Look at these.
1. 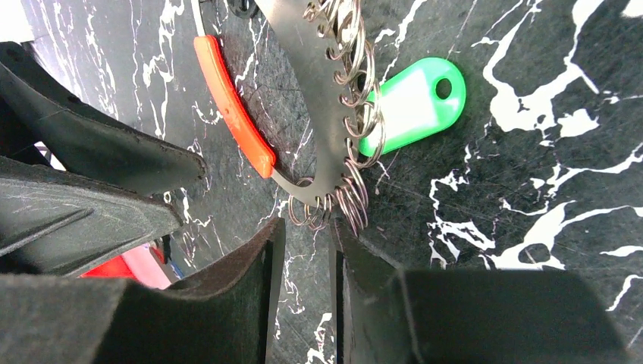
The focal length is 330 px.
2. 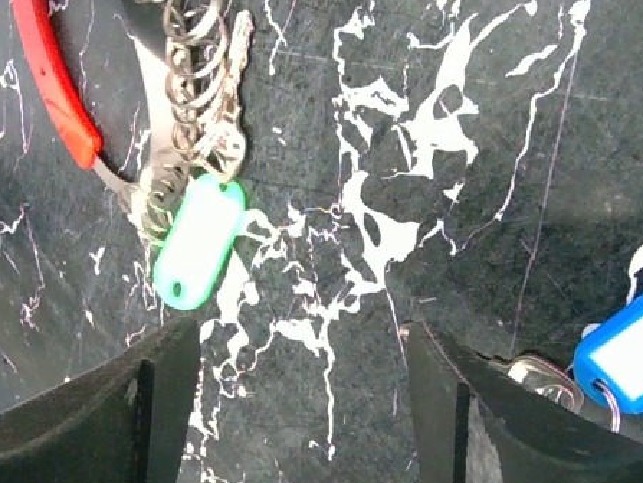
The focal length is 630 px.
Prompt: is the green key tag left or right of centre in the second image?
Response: Left

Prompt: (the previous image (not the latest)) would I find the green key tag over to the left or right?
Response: Right

